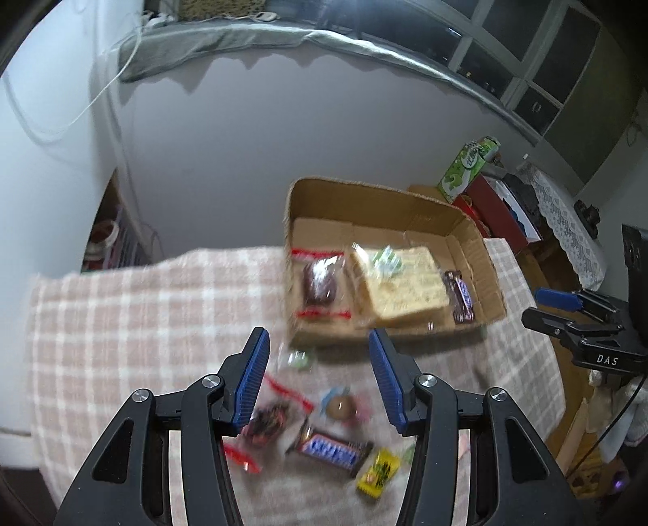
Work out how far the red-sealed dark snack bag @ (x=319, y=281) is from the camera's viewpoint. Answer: Roughly 23.1 cm.
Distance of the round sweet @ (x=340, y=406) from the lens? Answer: Maybe 19.6 cm.
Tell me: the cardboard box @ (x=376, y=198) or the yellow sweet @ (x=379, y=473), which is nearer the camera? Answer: I'd say the yellow sweet.
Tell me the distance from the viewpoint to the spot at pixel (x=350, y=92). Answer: It's about 50.0 cm away.
